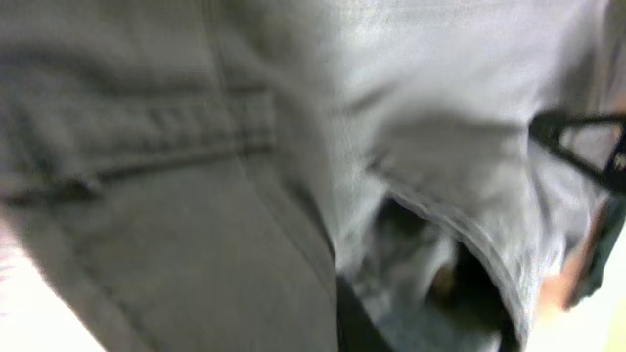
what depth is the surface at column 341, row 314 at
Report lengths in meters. 0.067 m
